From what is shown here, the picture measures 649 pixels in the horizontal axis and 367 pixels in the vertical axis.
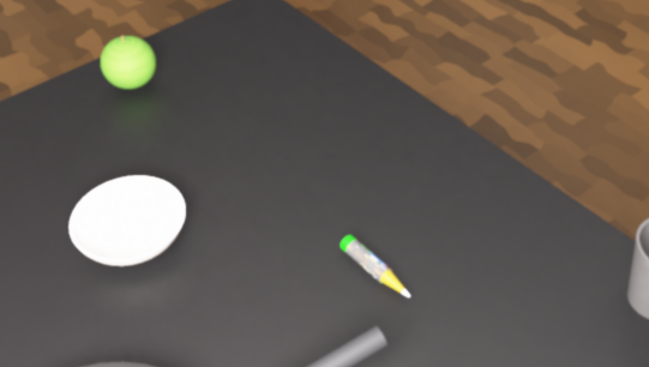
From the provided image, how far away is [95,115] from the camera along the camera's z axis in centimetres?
109.2

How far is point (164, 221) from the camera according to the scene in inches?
37.23

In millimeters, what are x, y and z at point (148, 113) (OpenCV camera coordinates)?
(-242, -97, 1093)

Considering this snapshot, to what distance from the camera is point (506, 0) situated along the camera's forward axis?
7.848 feet

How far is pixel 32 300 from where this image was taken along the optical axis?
0.879 metres

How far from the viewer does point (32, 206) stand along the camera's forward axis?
3.203 ft

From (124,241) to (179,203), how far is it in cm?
7.7

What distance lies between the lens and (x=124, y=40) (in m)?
1.096

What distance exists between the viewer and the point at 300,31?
1.220 meters

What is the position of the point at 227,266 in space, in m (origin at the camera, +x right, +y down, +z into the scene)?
(-0.110, 0.094, 0.904)

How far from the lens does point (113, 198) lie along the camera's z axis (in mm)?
957

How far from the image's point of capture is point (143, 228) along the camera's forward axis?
0.942m

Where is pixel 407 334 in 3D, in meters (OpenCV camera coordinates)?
(0.087, 0.158, 0.836)
